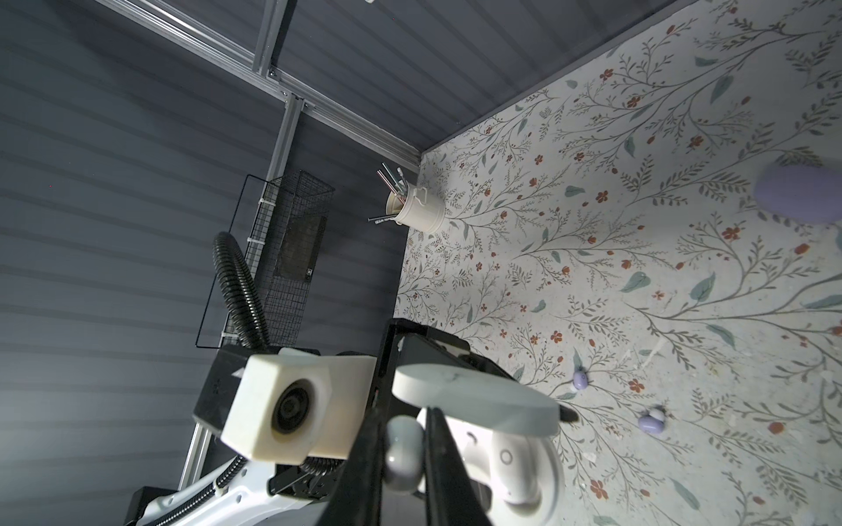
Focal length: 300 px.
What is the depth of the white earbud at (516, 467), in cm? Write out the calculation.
Real span ≈ 1.5 cm
Edges: (490, 468), (535, 467)
Span in the image = √((535 - 490)² + (468 - 467)²) = 45 px
Depth = focal length × real span / span in the image = 300 × 1.5 / 45 = 10.0 cm
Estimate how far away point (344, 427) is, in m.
0.152
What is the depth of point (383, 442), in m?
0.079
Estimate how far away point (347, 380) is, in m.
0.154
